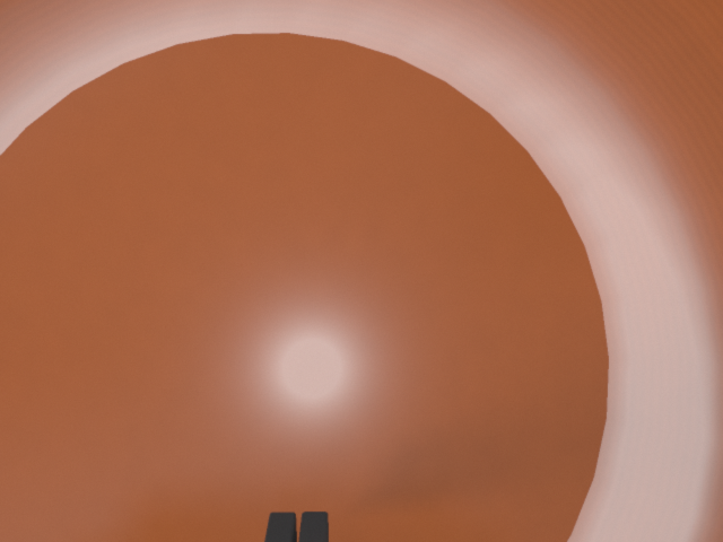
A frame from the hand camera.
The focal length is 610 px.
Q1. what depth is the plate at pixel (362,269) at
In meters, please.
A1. The depth is 0.131 meters.

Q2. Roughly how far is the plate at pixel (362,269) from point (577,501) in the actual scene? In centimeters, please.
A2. approx 6.6 centimeters

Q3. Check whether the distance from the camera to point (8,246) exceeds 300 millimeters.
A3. No.

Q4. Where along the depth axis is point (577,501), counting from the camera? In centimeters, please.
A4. It's about 12.6 centimeters away.

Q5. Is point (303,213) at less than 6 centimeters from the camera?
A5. No.

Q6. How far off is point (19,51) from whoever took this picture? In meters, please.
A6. Roughly 0.129 meters.

